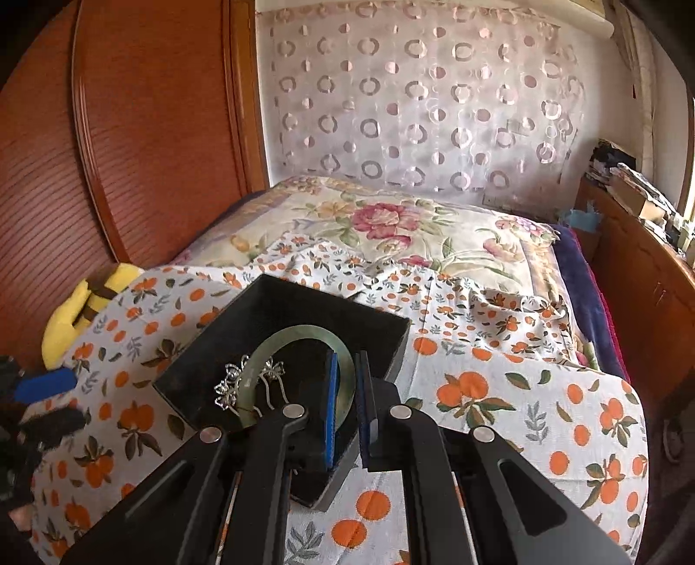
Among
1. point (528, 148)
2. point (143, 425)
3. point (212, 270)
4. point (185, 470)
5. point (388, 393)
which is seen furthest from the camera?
point (528, 148)

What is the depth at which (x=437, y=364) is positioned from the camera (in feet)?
0.677

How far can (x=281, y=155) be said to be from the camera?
197.5cm

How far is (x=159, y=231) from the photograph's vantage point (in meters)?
0.775

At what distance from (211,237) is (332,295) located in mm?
784

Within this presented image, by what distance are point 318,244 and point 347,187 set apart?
544 millimetres

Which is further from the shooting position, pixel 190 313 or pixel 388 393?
pixel 190 313

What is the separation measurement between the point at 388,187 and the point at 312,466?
2049 mm

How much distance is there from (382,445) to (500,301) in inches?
26.15

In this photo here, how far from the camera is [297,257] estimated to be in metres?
0.673

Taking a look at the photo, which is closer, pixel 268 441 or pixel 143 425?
pixel 268 441

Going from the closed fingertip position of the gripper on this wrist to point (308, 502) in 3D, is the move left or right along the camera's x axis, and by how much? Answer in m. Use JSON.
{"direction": "left", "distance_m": 0.018}

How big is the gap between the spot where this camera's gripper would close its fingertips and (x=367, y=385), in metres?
0.037

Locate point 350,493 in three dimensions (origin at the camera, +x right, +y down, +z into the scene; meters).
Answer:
(0.003, 0.127, 0.135)

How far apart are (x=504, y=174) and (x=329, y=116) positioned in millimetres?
1326

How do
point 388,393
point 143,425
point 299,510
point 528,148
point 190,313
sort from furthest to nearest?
point 528,148 → point 190,313 → point 143,425 → point 299,510 → point 388,393

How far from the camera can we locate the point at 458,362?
20.6 centimetres

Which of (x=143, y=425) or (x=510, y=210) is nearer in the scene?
(x=143, y=425)

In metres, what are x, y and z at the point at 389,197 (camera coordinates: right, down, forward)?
(0.197, -0.440, 1.163)

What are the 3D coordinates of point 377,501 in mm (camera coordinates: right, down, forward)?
(19, 131, 129)

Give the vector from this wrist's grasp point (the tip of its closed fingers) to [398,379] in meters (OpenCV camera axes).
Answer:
(0.039, 0.031, 0.071)

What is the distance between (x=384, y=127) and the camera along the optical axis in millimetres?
1611

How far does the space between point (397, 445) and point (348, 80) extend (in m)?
2.057

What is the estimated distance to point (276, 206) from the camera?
3.395ft

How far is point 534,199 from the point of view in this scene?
1.500 metres

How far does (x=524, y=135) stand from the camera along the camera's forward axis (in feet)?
4.141

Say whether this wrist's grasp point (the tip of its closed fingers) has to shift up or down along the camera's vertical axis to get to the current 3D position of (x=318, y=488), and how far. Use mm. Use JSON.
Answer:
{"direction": "down", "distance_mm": 51}
